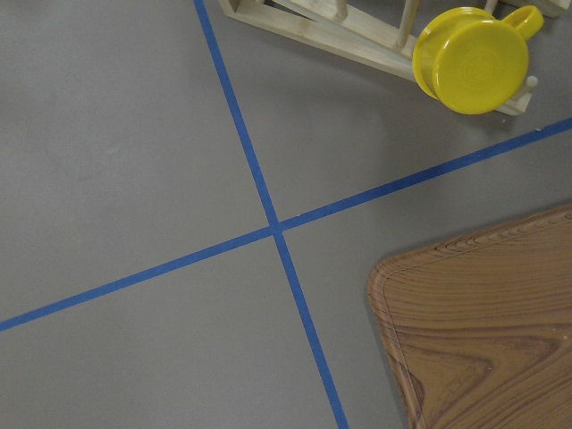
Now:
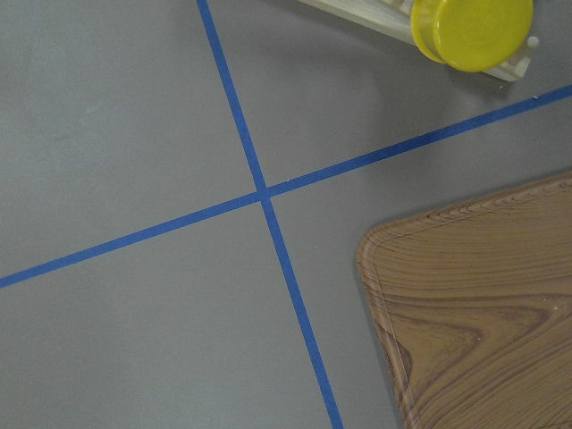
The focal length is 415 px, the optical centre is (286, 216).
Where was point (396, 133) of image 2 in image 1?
[402, 168]
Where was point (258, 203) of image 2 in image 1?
[271, 237]
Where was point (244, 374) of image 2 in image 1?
[261, 403]
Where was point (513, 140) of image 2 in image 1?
[518, 172]
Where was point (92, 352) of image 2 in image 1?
[116, 382]
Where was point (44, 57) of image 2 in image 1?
[67, 103]
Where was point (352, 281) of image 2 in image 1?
[364, 312]
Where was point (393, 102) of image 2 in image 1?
[399, 137]
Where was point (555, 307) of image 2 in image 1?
[565, 337]
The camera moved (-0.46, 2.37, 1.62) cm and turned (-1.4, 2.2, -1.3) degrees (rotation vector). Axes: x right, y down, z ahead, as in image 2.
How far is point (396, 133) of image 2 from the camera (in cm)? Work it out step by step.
Same point in image 1: (402, 168)
Lens distortion: small
Without the rotation = (402, 168) rotated by (1.4, -2.2, 1.3) degrees = (386, 161)
Shift in y = 161 - 133 = 28 px
Pixels from centre = 161 - 216 = -55 px
Depth = (focal length * move down - pixels from centre * move ahead) / shift = (415 * 2.37 - (-55) * 1.62) / 28 = (983.55 - (-89.1)) / 28 = 1072.65 / 28 = 38.3 cm
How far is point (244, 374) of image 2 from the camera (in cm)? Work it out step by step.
Same point in image 1: (261, 403)
Lens distortion: small
Without the rotation = (261, 403) rotated by (1.4, -2.2, 1.3) degrees = (241, 391)
Shift in y = 391 - 374 = 17 px
Pixels from centre = 391 - 216 = 175 px
Depth = (focal length * move down - pixels from centre * move ahead) / shift = (415 * 2.37 - 175 * 1.62) / 17 = (983.55 - 283.5) / 17 = 700.05 / 17 = 41.2 cm
